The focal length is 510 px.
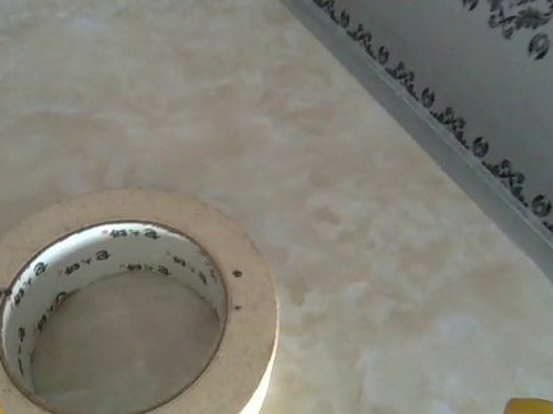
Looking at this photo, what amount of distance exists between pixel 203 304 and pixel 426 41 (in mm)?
267

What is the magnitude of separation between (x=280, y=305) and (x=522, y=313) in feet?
0.37

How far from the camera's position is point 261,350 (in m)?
0.17

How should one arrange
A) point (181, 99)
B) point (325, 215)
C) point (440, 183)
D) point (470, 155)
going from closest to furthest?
point (325, 215), point (440, 183), point (181, 99), point (470, 155)

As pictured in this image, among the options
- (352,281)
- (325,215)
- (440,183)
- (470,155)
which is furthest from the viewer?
(470,155)

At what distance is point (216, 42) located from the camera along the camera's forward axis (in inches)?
13.96

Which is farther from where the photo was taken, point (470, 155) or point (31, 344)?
point (470, 155)

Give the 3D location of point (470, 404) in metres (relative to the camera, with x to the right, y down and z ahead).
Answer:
(0.078, 0.080, 0.202)

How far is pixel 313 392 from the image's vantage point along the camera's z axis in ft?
0.65

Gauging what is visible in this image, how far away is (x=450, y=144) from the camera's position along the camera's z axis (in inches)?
13.75

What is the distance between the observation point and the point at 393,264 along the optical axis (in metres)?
0.24

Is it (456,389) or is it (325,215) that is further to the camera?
(325,215)

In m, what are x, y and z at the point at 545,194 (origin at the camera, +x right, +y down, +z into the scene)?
(0.166, -0.008, 0.319)

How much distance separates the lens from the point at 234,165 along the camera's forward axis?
27.8cm

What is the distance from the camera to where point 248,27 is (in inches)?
14.64

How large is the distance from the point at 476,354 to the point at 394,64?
0.874ft

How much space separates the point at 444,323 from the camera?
22.6 centimetres

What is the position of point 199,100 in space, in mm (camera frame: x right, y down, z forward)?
(-47, -65, 312)

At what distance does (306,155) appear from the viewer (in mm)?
289

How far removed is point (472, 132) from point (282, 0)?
0.18m

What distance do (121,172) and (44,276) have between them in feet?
0.29

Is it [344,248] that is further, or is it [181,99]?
[181,99]

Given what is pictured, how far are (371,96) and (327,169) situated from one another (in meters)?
0.08
